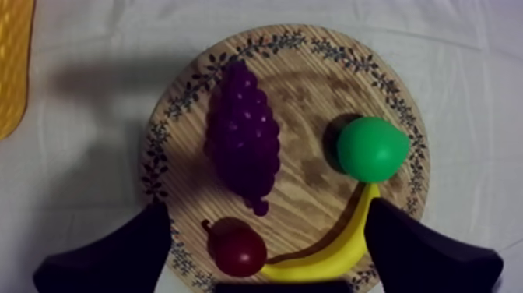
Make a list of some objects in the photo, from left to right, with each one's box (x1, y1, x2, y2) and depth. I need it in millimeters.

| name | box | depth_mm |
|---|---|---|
| yellow plastic basket | [0, 0, 34, 139] | 203 |
| round wooden board | [140, 25, 430, 292] | 303 |
| red toy cherry | [202, 220, 267, 277] | 256 |
| purple toy grapes | [205, 61, 280, 216] | 238 |
| yellow toy banana | [261, 184, 380, 282] | 286 |
| green toy fruit | [337, 117, 410, 182] | 263 |

